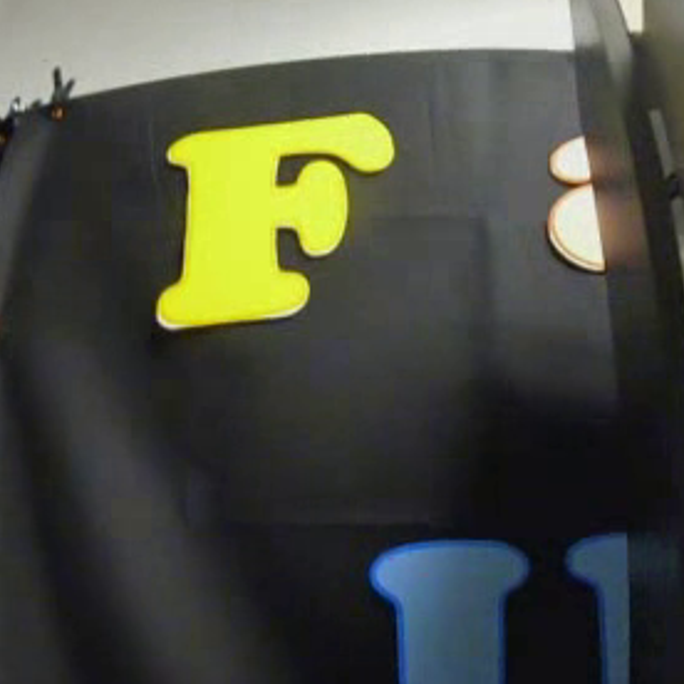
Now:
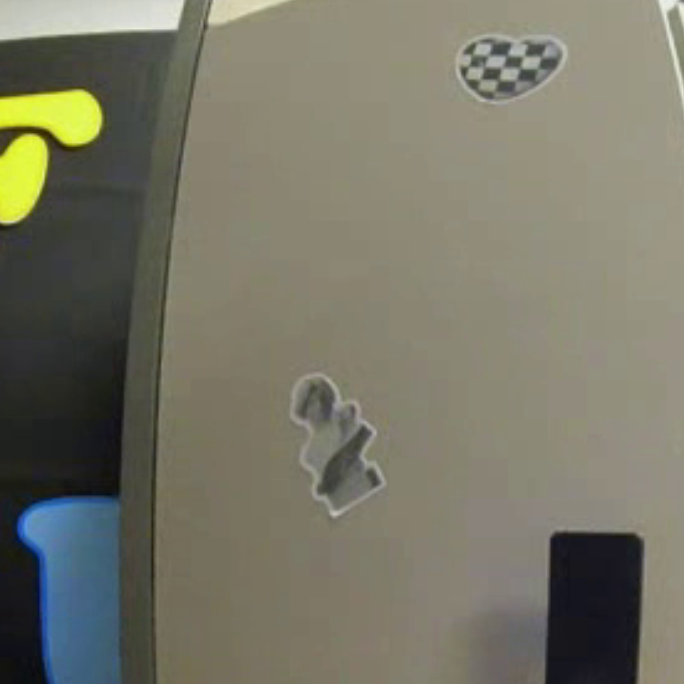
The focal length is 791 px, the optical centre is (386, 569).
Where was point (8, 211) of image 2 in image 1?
[315, 242]
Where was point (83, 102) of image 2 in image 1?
[369, 126]
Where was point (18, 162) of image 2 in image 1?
[314, 190]
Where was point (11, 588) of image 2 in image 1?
[365, 640]
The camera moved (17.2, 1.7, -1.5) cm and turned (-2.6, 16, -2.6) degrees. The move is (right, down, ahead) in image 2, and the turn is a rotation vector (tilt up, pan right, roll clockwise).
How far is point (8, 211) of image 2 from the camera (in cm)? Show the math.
In image 1: (315, 242)
Lens distortion: too large to triangulate
Estimated depth ≈ 80.9 cm
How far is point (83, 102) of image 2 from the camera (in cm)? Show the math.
In image 1: (369, 126)
Lens distortion: too large to triangulate
Estimated depth ≈ 81.8 cm
